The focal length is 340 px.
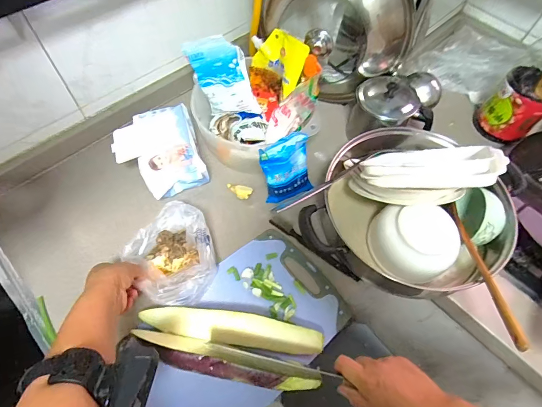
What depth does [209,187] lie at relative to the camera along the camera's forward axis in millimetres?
672

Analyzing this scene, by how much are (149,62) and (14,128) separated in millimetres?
282

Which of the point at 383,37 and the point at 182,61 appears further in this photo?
the point at 182,61

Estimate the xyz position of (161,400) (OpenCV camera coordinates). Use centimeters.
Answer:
(-15.6, 27.9, 48.2)

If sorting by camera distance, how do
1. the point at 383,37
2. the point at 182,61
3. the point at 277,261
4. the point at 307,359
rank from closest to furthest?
the point at 307,359, the point at 277,261, the point at 383,37, the point at 182,61

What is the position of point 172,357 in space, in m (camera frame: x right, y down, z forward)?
(-0.135, 0.211, 0.467)

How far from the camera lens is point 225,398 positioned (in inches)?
19.98

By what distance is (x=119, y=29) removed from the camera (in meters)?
0.633

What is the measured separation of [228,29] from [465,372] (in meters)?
0.951

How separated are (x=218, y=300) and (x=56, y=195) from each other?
0.401 m

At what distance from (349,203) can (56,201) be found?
1.900 ft

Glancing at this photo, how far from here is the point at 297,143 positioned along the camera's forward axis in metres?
0.605

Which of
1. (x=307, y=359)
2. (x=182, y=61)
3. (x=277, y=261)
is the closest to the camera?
(x=307, y=359)

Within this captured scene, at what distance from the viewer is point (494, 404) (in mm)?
759

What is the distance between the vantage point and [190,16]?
28.06 inches

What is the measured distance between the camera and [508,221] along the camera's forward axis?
56.8cm

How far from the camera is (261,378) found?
1.524 ft

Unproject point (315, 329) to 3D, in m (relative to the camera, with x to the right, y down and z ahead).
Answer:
(0.071, 0.201, 0.541)

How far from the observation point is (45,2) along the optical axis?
520 millimetres

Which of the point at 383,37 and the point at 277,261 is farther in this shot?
the point at 383,37

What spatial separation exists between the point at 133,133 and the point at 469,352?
0.794 metres

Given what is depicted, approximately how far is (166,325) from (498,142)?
2.559ft

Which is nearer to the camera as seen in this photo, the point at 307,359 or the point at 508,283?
the point at 307,359
